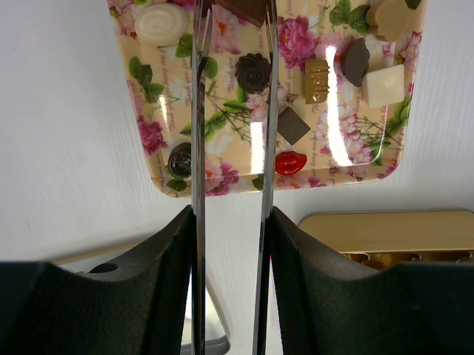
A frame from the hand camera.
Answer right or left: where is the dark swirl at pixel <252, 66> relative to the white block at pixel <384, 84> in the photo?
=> left
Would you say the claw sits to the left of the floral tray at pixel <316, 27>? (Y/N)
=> Y
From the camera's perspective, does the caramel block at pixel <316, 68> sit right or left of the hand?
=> right
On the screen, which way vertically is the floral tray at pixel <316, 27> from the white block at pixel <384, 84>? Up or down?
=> up
